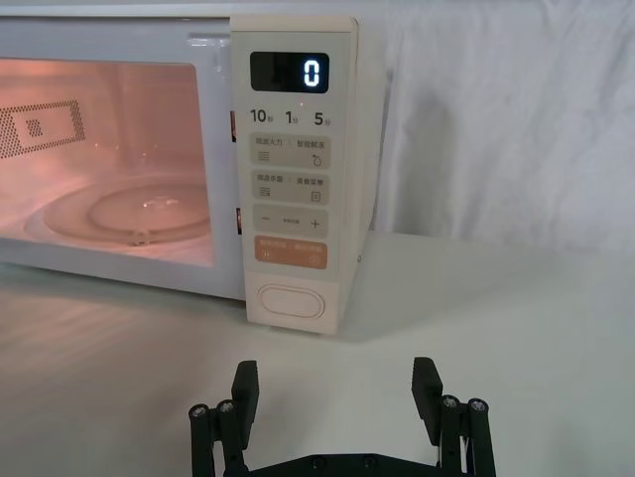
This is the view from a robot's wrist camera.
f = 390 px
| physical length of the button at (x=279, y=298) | 0.055 m. |
